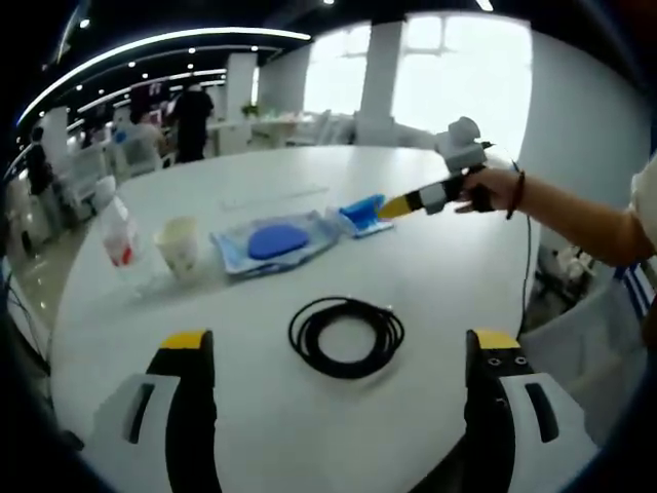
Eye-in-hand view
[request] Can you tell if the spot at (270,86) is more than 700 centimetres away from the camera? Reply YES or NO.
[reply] NO
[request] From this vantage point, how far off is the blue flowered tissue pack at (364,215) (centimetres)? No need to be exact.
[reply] about 45 centimetres
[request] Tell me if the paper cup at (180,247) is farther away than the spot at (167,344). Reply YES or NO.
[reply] YES
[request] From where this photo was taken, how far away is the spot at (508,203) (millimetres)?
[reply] about 222 millimetres
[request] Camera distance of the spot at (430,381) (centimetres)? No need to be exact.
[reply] about 19 centimetres
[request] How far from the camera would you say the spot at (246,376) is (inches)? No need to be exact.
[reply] about 7 inches
